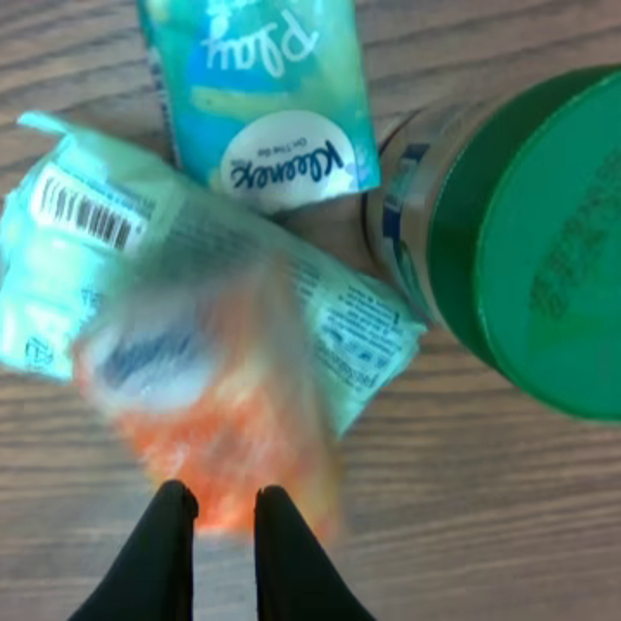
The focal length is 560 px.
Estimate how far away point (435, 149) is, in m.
0.116
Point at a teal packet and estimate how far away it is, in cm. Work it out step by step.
Position in the image: (254, 59)
Edges: (164, 113), (364, 81)
Apparent size = √((364 − 164)² + (113 − 81)²) = 203 px
Physical size ≈ 5.3 cm
Distance from the camera = focal length × physical size ÷ apparent size = 560 × 5.3 ÷ 203 = 14.6 cm
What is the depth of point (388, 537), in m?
0.212
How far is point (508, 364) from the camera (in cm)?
9.4
